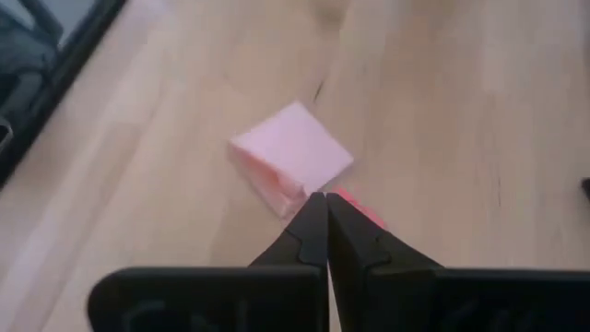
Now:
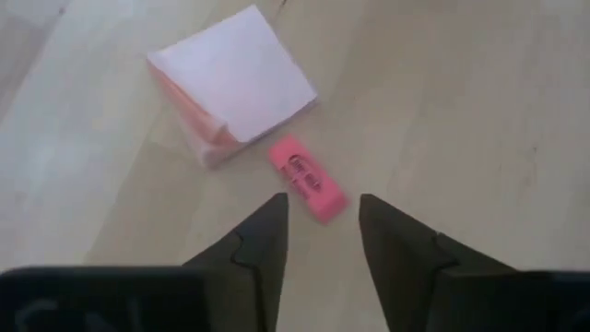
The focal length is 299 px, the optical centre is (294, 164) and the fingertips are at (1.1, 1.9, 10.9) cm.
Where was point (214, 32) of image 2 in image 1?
[275, 122]
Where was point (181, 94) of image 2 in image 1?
[263, 165]
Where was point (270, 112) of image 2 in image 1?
[325, 173]
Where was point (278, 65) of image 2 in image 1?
[324, 141]
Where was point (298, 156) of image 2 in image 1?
[349, 201]
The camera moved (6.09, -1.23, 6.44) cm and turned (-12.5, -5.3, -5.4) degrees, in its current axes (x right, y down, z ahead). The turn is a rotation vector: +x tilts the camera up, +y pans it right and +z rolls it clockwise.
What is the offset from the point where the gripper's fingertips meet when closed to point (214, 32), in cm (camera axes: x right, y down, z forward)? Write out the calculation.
Match in image 1: (275, 122)
Lens distortion: small
Without the rotation = (275, 122) rotated by (12.5, 5.3, 5.4) degrees = (310, 52)
Shift in x = 310 - 214 = 96 px
Pixels from centre = 310 - 294 = 16 px
Depth = (focal length × move right - pixels from centre × move ahead) / shift = (299 × 6.09 - 16 × 6.44) / 96 = (1820.91 - 103.04) / 96 = 1717.87 / 96 = 17.9 cm
Right of the camera = (x - centre x) × depth / focal length = (214 - 294) × 17.9 / 299 = -4.8 cm
Down from the camera = (y - centre y) × depth / focal length = (32 - 164) × 17.9 / 299 = -7.9 cm
Offset = (right, down, depth) - fingertips = (-4.8, -7.9, 17.9) - (1.1, 1.9, 10.9) = (-5.9, -9.8, 7.0) cm
Is that point where the fingertips would close? no
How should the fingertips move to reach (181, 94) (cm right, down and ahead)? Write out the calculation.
Match in image 1: (263, 165)
Lens distortion: small
Without the rotation = (263, 165) rotated by (12.5, 5.3, 5.4) degrees = (294, 97)
Shift in x = 294 - 181 = 113 px
Pixels from centre = 294 - 294 = 0 px
Depth = (focal length × move right - pixels from centre × move ahead) / shift = (299 × 6.09 - 0 × 6.44) / 113 = (1820.91 - 0) / 113 = 1820.91 / 113 = 16.1 cm
Right of the camera = (x - centre x) × depth / focal length = (181 - 294) × 16.1 / 299 = -6.1 cm
Down from the camera = (y - centre y) × depth / focal length = (94 - 164) × 16.1 / 299 = -3.8 cm
Offset = (right, down, depth) - fingertips = (-6.1, -3.8, 16.1) - (1.1, 1.9, 10.9) = (-7.2, -5.7, 5.2) cm
Is that point where the fingertips would close? no
